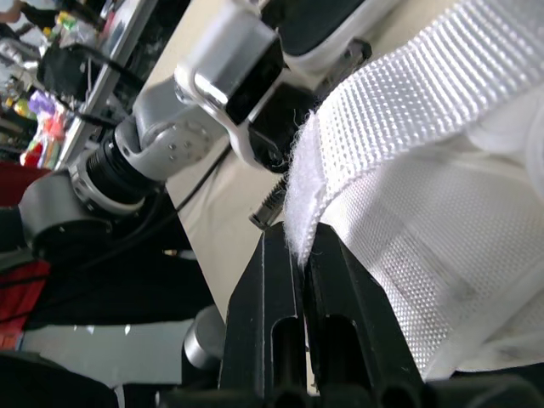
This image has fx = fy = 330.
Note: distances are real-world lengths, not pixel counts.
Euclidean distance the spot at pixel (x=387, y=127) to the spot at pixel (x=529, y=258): 8.7 centimetres.
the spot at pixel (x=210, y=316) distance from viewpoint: 42.0 centimetres.
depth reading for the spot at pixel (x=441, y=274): 12.4 centimetres.
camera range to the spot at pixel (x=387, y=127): 6.8 centimetres.
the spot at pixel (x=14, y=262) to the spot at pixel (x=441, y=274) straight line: 32.5 centimetres.
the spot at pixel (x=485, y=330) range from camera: 11.3 centimetres.
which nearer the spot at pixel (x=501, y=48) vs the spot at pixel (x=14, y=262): The spot at pixel (x=501, y=48).
